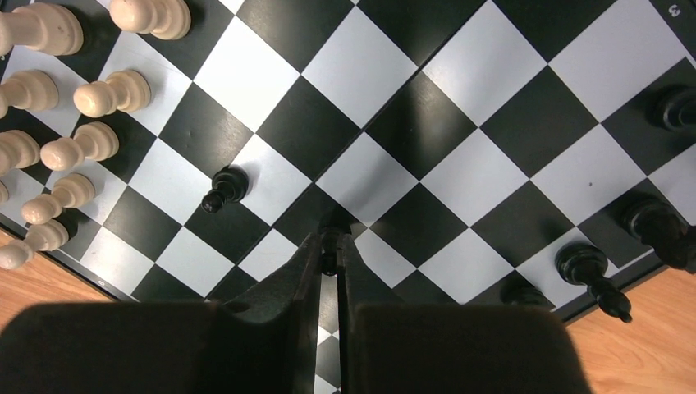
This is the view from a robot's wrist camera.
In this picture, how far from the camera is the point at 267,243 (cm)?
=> 17.1
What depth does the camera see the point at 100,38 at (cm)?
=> 13.8
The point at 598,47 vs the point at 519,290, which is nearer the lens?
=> point at 598,47
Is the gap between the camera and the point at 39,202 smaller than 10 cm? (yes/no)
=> no
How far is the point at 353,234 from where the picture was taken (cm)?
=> 16.4
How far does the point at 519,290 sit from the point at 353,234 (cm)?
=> 8.2
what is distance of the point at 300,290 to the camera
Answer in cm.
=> 8.5
